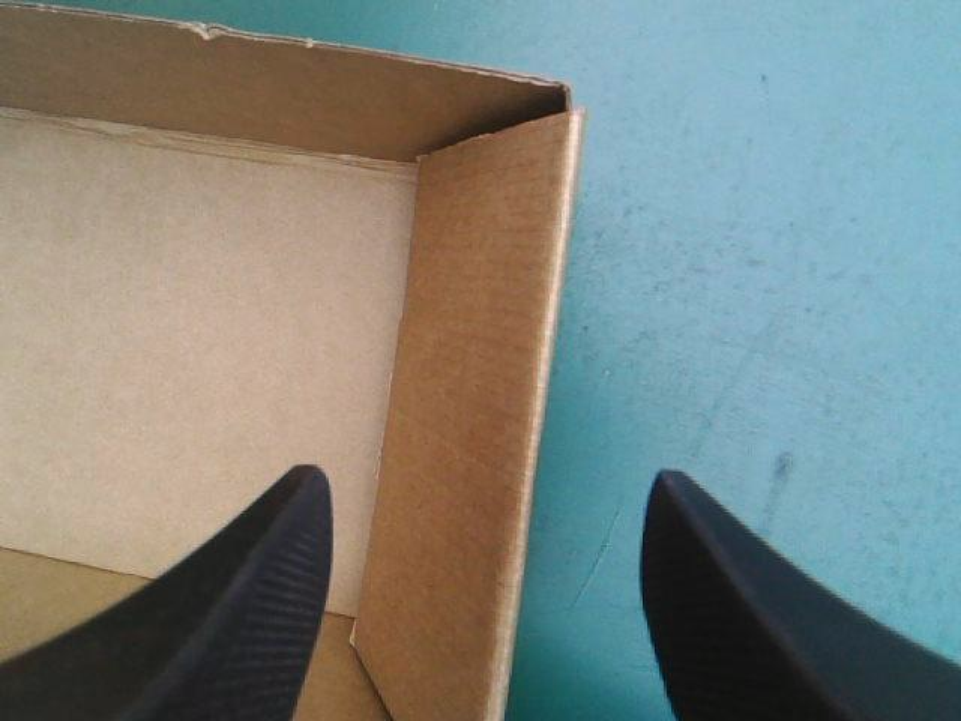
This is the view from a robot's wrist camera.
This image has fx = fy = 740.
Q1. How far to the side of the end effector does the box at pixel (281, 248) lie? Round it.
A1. 8cm left.

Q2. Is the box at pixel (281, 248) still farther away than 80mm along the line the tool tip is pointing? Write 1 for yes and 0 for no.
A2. 1

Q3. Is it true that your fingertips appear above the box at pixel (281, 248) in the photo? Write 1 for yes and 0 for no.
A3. 0.

